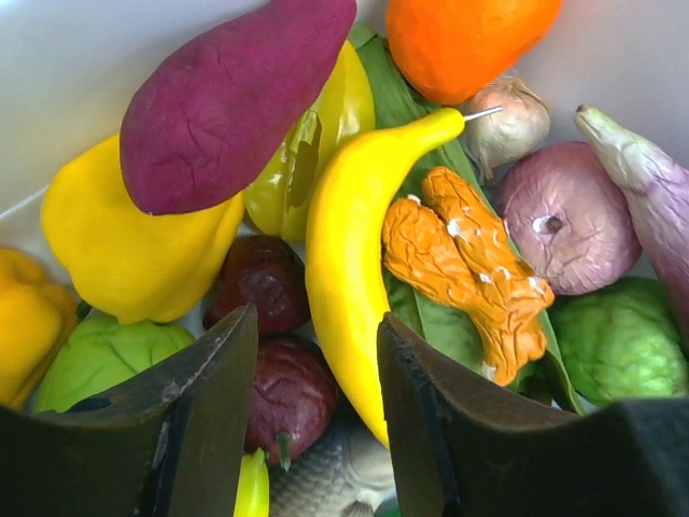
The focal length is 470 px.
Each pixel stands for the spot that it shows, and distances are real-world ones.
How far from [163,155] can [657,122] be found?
0.645 feet

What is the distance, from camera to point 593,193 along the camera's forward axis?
216mm

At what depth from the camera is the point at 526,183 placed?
23.1 cm

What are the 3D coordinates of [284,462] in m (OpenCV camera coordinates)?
(-0.024, 0.083, 0.186)

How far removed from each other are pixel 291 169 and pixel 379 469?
145 mm

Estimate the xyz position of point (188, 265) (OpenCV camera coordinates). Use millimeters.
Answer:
(-62, 3, 183)

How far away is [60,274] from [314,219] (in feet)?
0.423

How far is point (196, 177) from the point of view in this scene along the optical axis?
139mm

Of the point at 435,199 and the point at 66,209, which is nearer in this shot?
the point at 66,209

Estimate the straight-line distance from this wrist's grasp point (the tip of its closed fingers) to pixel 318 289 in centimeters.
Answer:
3.6

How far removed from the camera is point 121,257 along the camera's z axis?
0.168 metres

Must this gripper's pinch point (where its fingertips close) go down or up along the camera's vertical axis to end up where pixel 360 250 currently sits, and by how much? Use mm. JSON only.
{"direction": "up", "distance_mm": 23}

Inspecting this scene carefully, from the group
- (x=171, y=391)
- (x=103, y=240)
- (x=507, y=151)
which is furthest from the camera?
(x=507, y=151)

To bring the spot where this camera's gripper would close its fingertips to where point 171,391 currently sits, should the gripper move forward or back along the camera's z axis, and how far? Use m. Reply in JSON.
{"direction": "back", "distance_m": 0.066}

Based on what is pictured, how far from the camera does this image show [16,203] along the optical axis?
0.184 meters

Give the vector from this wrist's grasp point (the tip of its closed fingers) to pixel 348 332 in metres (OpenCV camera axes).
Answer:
(0.011, 0.009, 0.033)

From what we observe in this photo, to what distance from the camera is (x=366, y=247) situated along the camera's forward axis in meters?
0.184

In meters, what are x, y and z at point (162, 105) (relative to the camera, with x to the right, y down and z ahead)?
(-0.053, -0.045, 0.133)

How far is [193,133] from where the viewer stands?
13.4cm

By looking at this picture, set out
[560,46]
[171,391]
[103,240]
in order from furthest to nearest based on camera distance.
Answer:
[560,46], [103,240], [171,391]

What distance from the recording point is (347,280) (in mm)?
182

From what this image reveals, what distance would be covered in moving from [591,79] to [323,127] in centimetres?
12.2

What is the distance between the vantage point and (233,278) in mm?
205

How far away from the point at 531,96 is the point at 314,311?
0.153 metres

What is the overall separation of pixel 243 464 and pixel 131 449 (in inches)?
5.58

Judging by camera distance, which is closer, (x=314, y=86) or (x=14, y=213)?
(x=314, y=86)
